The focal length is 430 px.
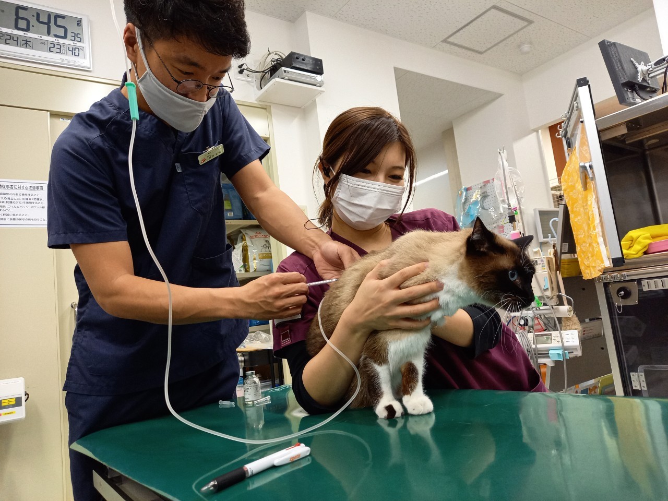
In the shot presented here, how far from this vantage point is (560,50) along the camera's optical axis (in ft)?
16.1

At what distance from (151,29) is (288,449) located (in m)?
0.98

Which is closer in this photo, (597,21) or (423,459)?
(423,459)

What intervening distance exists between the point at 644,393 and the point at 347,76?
3.22 m

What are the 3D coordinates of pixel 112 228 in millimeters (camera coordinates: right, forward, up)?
(-560, 1089, 55)

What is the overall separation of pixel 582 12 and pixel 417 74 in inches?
66.0

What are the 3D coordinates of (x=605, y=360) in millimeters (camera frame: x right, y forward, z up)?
(1937, 3074, -787)

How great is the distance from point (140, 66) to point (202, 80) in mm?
184

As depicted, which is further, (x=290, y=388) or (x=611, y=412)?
(x=290, y=388)

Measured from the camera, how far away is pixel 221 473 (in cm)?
72

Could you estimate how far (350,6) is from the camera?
149 inches

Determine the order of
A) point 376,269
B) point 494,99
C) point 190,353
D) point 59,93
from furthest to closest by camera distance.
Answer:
point 494,99, point 59,93, point 190,353, point 376,269

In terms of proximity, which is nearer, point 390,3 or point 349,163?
point 349,163

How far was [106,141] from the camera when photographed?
1.15 m

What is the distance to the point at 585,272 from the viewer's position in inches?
93.0

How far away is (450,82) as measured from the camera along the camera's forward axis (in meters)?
4.73

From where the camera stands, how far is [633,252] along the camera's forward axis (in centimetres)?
218

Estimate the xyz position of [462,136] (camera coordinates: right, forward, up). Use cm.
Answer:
(169, 568, 150)

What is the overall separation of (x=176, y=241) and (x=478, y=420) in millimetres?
922

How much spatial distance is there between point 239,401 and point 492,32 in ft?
14.8

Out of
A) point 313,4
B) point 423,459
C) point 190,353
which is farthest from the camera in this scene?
point 313,4

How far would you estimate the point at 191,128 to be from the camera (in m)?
1.28

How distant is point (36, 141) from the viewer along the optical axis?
8.55ft
